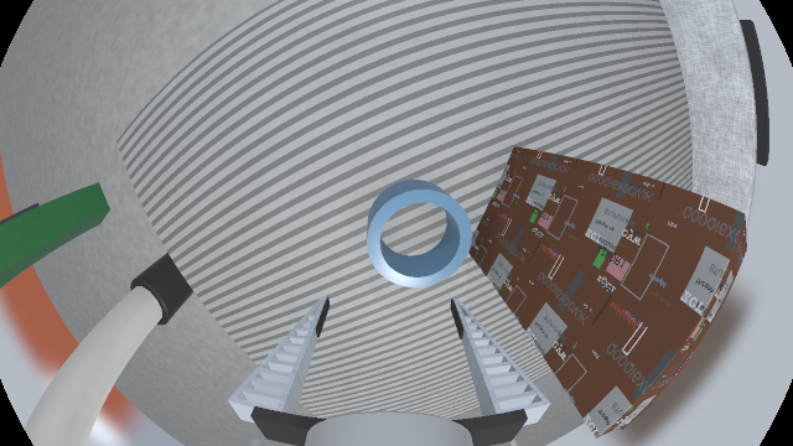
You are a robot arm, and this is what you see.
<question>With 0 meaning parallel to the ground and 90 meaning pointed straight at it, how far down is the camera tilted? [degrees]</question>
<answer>Roughly 70 deg.</answer>
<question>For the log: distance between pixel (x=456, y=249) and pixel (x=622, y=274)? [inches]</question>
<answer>Roughly 6.3 inches.</answer>
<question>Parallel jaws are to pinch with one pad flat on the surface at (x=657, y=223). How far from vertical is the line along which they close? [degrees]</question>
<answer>Roughly 90 deg.</answer>
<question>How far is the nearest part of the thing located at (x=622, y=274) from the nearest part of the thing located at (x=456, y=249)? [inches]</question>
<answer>Roughly 0.9 inches.</answer>
